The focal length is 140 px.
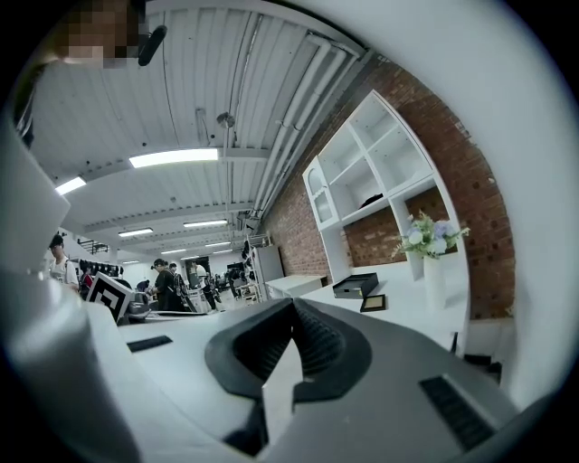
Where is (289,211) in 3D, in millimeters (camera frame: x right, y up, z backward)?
(-37, 377, -2475)

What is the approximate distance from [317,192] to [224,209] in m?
2.875

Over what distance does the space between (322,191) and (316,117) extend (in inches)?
37.85

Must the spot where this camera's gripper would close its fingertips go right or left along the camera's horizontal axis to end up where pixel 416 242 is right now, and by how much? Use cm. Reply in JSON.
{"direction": "right", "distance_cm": 38.8}

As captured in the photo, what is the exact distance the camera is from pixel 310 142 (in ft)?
5.433

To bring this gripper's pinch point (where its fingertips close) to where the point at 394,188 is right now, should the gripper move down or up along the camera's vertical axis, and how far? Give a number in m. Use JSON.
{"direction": "up", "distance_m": 0.287}

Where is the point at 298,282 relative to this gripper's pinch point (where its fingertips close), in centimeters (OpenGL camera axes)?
(10.0, -62.8, -165.4)

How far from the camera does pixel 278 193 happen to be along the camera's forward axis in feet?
9.421

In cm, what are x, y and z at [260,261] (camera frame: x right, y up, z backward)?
(-69.2, -65.4, -288.6)

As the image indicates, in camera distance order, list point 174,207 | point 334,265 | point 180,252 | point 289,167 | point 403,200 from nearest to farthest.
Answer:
1. point 403,200
2. point 334,265
3. point 289,167
4. point 174,207
5. point 180,252

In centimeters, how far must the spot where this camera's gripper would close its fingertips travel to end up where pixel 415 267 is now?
85.6

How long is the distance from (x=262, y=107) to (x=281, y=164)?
2.752ft

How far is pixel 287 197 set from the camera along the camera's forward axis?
2514 mm

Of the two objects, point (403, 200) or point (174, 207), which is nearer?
point (403, 200)

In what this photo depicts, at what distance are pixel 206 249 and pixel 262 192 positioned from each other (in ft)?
10.400

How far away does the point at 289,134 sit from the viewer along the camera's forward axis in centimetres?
156.3

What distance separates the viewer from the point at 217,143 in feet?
5.405

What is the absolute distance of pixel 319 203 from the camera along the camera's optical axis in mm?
1215

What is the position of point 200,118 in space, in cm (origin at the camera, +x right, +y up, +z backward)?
(-112.2, 139.5, -119.5)

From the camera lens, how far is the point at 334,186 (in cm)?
109.4

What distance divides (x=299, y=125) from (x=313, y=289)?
1.983 meters

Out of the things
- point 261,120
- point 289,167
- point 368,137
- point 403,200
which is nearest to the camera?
point 403,200

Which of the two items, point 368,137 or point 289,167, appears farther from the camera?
point 289,167

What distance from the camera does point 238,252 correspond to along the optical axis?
4.526 meters

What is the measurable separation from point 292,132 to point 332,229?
1257mm

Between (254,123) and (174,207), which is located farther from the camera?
(174,207)

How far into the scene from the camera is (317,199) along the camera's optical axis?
123.6 cm
